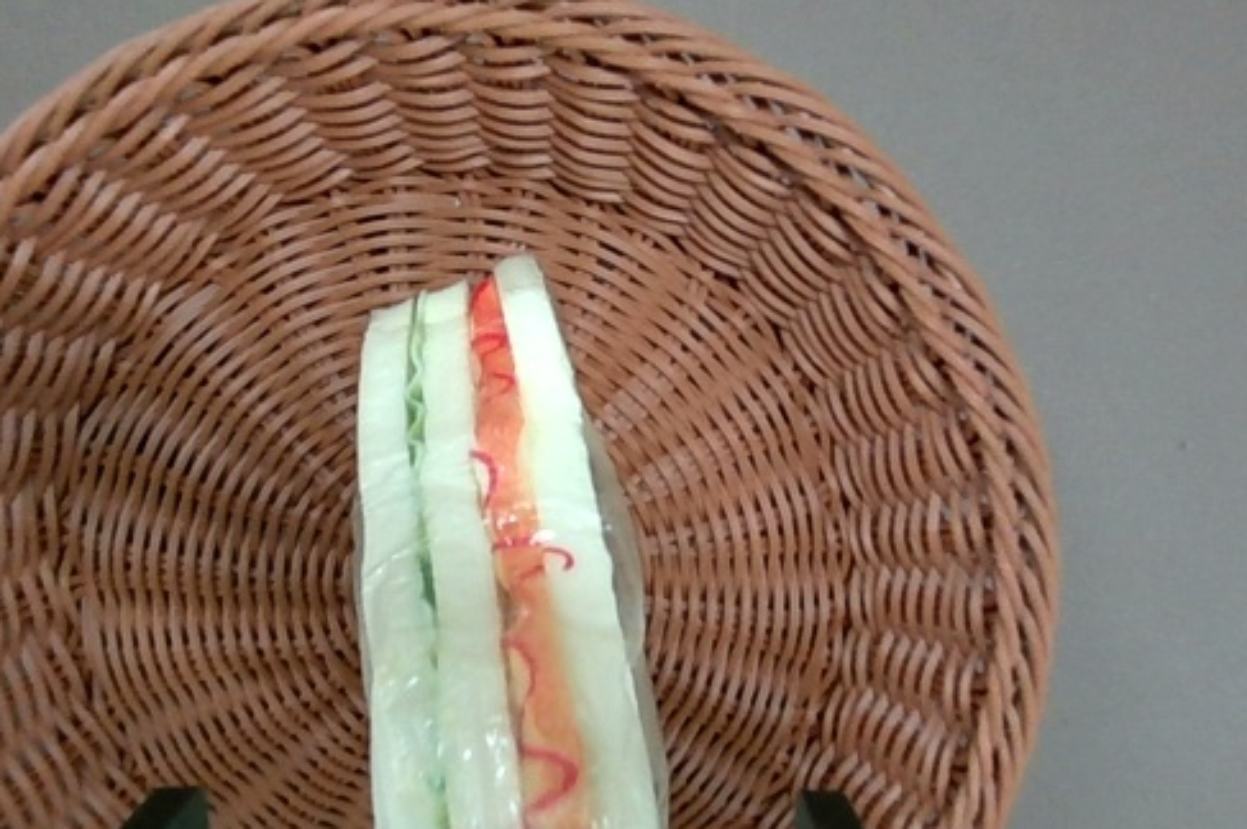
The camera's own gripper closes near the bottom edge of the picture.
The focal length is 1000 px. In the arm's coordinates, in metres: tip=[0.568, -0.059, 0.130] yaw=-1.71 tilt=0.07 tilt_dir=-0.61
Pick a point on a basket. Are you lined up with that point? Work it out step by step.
Basket: pixel (65, 502)
Spot straight below the gripper: (510, 799)
Gap right in the picture ≈ -0.125 m
Gap up in the picture ≈ 0.038 m
Picture right, in the arm's axes = (cos(yaw), sin(yaw)) = (cos(-1.71), sin(-1.71)) = (-0.139, -0.990)
Picture up, in the arm's axes = (-sin(yaw), cos(yaw)) = (0.990, -0.139)
Move = gap right × picture right + gap up × picture up = -0.125 × (-0.139, -0.990) + 0.038 × (0.990, -0.139) = (0.055, 0.118) m
Target = tip + move = (0.568, -0.059) + (0.055, 0.118) = (0.623, 0.059) m
Length of the move = √(0.055² + 0.118²) = 0.130 m
Lined up (within 0.02 m)? 0.130 ≥ 0.02, so no
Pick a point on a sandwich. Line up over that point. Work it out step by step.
Sandwich: pixel (505, 628)
Spot straight below the gripper: (510, 799)
Gap right in the picture ≈ -0.001 m
Gap up in the picture ≈ 0.025 m
Picture right, in the arm's axes = (cos(yaw), sin(yaw)) = (cos(-1.71), sin(-1.71)) = (-0.139, -0.990)
Picture up, in the arm's axes = (-sin(yaw), cos(yaw)) = (0.990, -0.139)
Move = gap right × picture right + gap up × picture up = -0.001 × (-0.139, -0.990) + 0.025 × (0.990, -0.139) = (0.025, -0.002) m
Target = tip + move = (0.568, -0.059) + (0.025, -0.002) = (0.593, -0.061) m
Length of the move = √(0.025² + (-0.002)²) = 0.025 m
Lined up already (within 0.02 m)? 0.025 ≥ 0.02, so no
